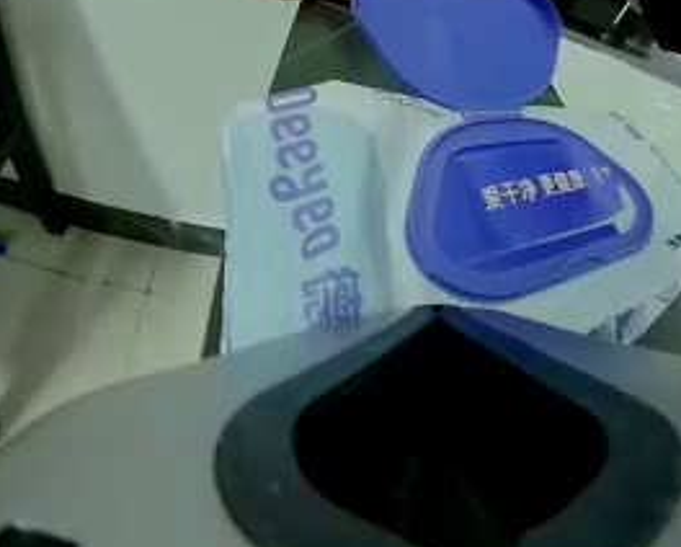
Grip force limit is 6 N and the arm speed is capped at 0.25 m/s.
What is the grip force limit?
The grip force limit is 6 N.
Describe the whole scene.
A white and pale blue wipes pack with an open blue flip lid lies in front of the gripper, with purple lettering and Chinese text on it. The gripper's grey and black body fills the lower part of the view. Pale floor tiles and a white surface are visible to the left.
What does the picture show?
It shows a wrist-camera view of a soft pack with an open plastic flip lid, seen just beyond a grey and black gripper.
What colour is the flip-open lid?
The flip-open lid is blue.
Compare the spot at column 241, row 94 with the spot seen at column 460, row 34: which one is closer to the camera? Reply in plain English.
The closer one is the spot seen at column 460, row 34.
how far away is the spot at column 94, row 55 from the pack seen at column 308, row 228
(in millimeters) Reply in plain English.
Looks like 569 millimetres.
